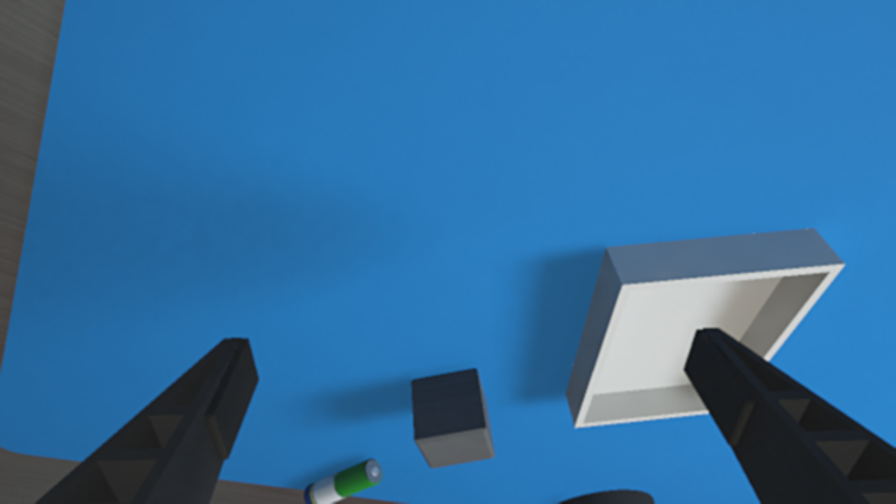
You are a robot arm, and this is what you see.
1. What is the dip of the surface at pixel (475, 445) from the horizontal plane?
0 deg.
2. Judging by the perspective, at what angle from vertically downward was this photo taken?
46 deg.
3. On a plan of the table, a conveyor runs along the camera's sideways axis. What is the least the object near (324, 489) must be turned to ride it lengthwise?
37 deg.
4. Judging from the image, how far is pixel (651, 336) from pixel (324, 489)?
20 cm.
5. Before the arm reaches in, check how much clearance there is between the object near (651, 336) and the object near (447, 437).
4 cm.
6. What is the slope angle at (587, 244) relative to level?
0 deg.
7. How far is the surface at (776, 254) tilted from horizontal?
90 deg.
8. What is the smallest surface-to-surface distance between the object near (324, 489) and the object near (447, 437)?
6 cm.
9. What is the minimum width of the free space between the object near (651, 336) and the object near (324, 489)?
12 cm.
